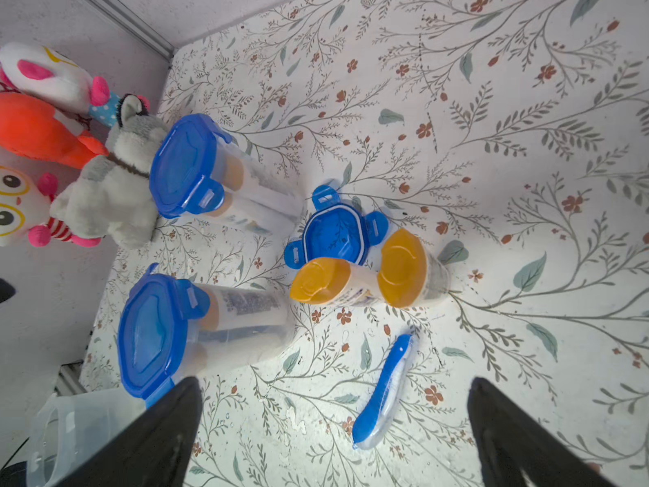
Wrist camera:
From where the picture was taken, the surface at (192, 247) is about 18.3 inches away.
From where the picture was taken, the surface at (362, 41) is about 13.8 inches away.
From where the picture was taken, the surface at (546, 206) is about 8.5 inches away.
